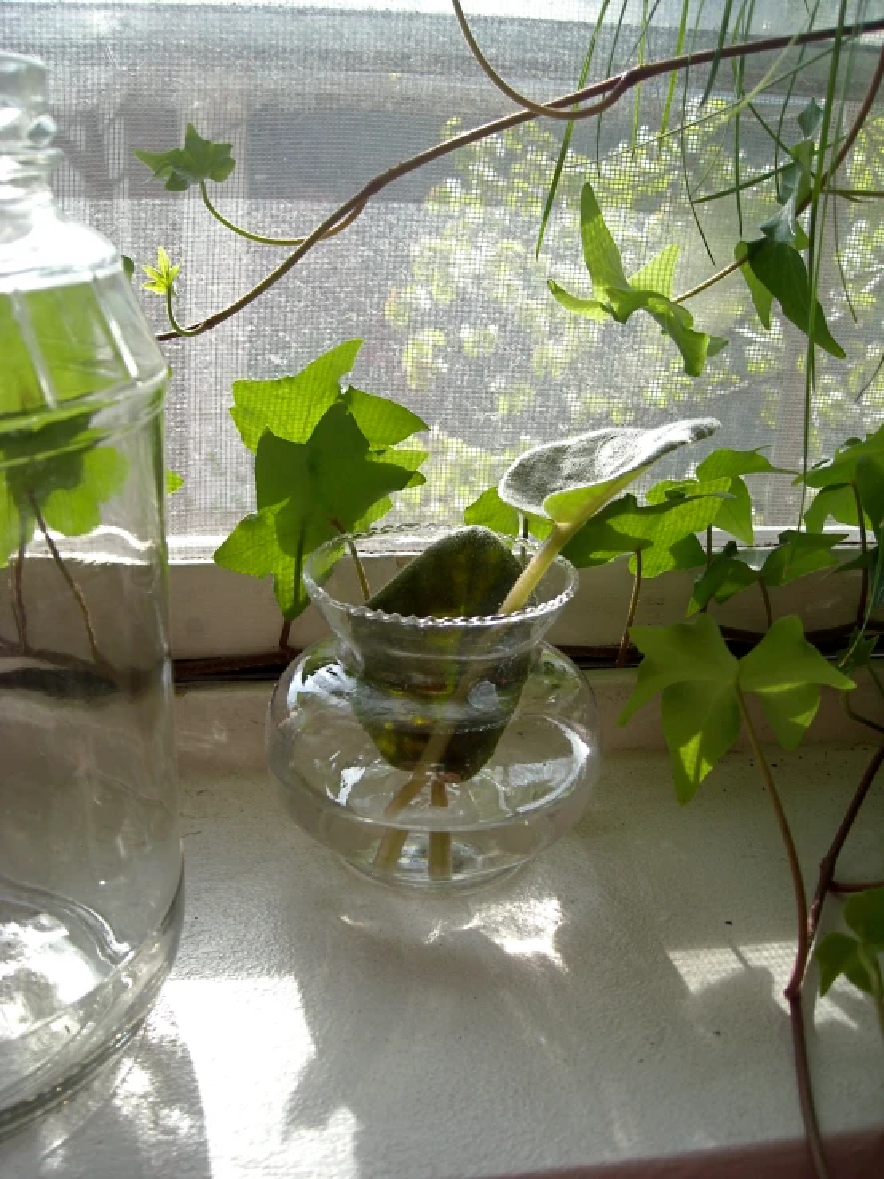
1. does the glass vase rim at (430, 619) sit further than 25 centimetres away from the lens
yes
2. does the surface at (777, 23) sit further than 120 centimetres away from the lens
no
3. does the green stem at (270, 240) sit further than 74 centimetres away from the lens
no
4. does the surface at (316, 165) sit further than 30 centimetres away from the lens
yes
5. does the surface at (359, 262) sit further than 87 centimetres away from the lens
no
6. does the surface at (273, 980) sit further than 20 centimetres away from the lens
yes
